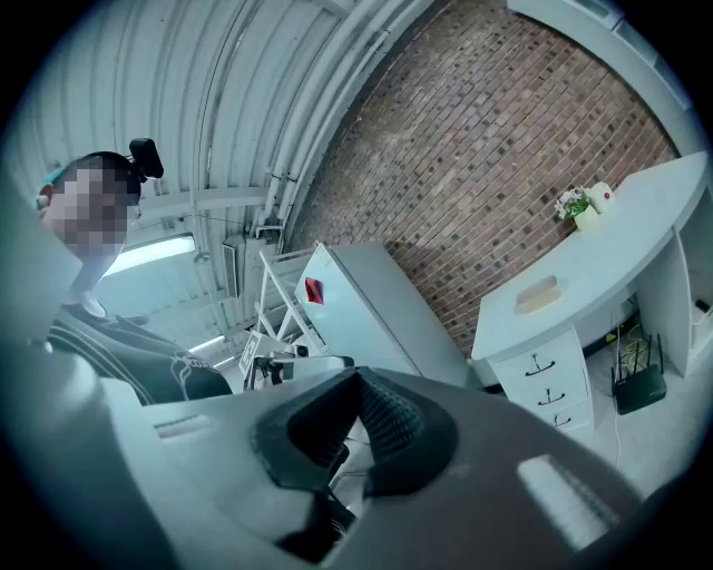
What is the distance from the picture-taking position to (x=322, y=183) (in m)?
1.46

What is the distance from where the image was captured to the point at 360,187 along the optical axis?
1217 millimetres

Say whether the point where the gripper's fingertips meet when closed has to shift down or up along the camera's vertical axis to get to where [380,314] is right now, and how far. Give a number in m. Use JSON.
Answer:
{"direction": "down", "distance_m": 0.084}

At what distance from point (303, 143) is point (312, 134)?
4.01 inches

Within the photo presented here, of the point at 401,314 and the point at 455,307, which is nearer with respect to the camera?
the point at 401,314

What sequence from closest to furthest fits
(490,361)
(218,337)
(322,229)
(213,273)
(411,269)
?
(490,361) < (411,269) < (322,229) < (213,273) < (218,337)

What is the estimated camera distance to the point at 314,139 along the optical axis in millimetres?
1121

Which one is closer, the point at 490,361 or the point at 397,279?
the point at 490,361

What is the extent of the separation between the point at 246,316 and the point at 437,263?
425.4 centimetres

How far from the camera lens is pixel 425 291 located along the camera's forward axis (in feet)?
3.72

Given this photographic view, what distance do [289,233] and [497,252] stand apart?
2.16 meters

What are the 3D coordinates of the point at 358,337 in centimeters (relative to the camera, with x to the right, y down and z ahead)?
(0.6, 26.5, 82.4)

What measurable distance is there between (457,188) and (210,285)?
3295mm

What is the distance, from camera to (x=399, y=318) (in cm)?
83.1

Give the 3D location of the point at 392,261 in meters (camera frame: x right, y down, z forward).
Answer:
(0.247, -0.166, 1.143)

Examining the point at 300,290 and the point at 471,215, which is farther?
the point at 300,290

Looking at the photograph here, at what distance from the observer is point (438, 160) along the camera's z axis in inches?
32.05

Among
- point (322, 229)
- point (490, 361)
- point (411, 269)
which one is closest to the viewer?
point (490, 361)

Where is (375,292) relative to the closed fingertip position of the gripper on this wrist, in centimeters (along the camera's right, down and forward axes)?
(10.3, -1.7, 73.8)

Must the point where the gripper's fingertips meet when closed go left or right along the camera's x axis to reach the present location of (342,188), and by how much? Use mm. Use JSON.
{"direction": "left", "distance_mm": 116}

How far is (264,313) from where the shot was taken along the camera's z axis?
1.82 meters

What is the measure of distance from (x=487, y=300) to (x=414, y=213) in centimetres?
68.3

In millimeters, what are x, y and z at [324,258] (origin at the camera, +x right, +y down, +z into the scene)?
(-158, -129, 815)

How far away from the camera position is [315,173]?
1.48 m

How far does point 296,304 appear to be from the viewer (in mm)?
1213

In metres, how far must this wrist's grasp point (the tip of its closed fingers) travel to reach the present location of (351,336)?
0.78

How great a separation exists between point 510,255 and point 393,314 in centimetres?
72.8
